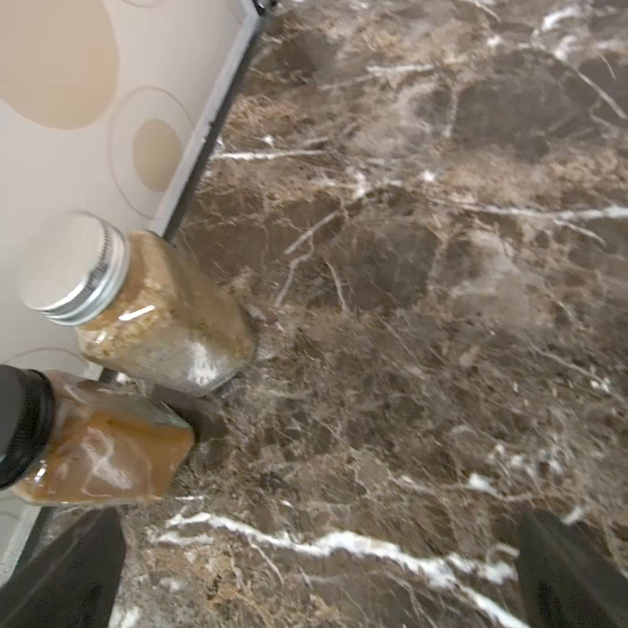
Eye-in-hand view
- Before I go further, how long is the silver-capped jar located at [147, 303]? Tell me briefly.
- Probably 120 mm.
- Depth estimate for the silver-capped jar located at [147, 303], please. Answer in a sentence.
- It's 174 mm away.
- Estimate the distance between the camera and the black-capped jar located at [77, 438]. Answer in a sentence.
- The depth is 171 mm.
